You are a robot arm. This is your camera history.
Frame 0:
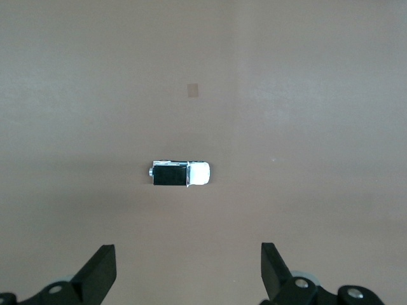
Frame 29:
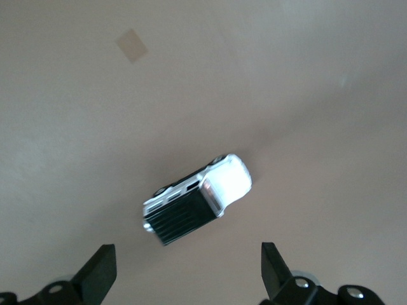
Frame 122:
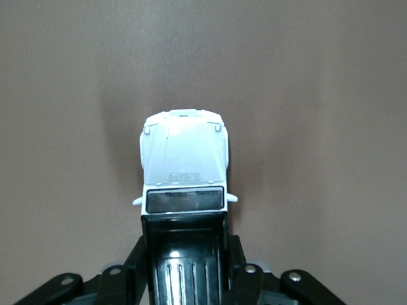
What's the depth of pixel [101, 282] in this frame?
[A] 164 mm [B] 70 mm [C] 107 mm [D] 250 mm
[C]

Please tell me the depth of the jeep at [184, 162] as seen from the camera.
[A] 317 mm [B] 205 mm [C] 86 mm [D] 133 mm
[D]

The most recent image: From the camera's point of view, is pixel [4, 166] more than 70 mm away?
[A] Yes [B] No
[A]

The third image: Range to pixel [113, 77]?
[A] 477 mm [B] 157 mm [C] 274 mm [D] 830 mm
[B]

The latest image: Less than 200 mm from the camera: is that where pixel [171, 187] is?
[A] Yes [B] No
[A]

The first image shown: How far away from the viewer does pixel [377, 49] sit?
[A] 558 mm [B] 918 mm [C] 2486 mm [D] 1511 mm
[A]

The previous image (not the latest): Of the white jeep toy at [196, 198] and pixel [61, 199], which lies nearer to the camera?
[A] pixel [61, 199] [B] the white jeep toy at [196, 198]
[B]

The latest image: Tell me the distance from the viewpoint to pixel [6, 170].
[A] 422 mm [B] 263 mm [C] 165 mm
[C]

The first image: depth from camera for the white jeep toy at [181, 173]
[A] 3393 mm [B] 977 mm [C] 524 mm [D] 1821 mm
[C]

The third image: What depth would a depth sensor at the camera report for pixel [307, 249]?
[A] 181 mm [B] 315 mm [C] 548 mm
[A]

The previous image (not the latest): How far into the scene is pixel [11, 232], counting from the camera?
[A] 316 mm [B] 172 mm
[A]

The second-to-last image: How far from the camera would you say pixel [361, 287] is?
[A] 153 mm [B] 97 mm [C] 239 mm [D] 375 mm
[B]

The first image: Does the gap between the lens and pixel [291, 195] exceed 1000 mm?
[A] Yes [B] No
[B]

